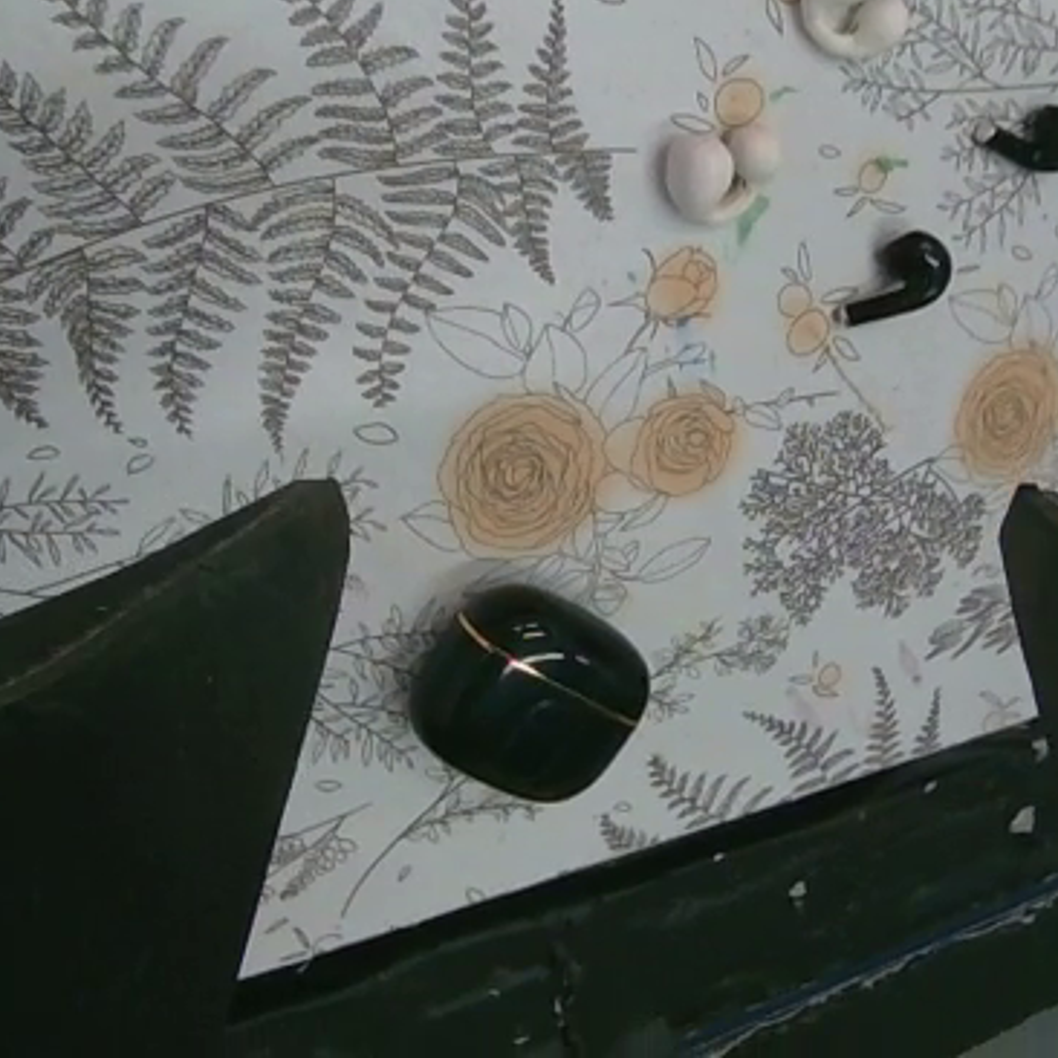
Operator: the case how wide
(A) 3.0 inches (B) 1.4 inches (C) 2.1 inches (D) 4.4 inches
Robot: C
